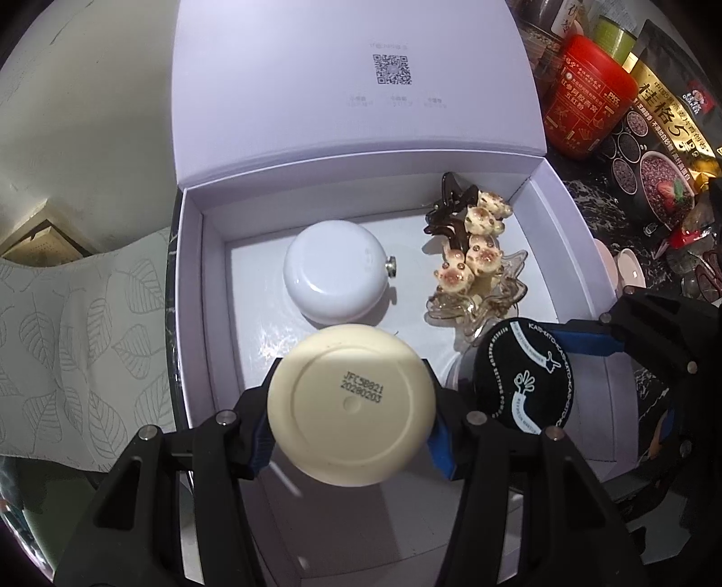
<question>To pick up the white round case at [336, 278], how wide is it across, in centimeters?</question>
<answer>Around 4.8 cm</answer>
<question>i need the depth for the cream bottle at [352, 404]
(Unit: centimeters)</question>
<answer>Around 7.5 cm</answer>
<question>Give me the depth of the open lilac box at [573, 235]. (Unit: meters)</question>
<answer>Around 0.136 m</answer>
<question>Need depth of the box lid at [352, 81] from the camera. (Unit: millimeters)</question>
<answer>Around 104 mm</answer>
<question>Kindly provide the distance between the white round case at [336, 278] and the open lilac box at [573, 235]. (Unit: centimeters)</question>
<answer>Around 15.5 cm</answer>
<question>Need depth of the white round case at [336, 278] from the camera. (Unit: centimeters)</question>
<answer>Around 11.8 cm</answer>
